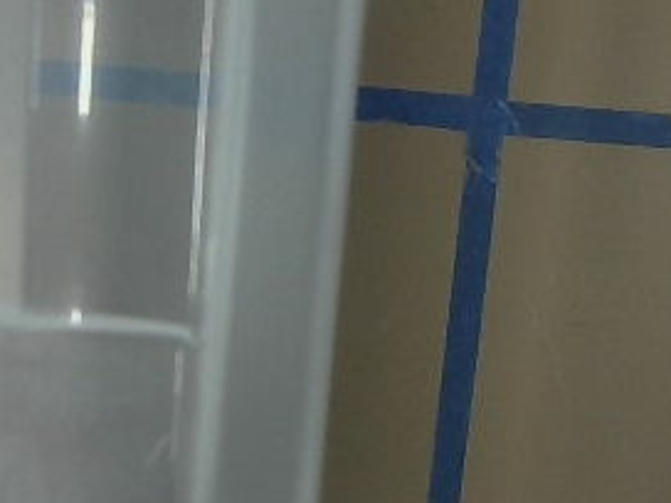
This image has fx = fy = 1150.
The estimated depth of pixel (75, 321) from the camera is 0.35 meters.
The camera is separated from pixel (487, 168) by 0.32 meters.
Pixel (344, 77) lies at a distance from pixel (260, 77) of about 0.02 meters.
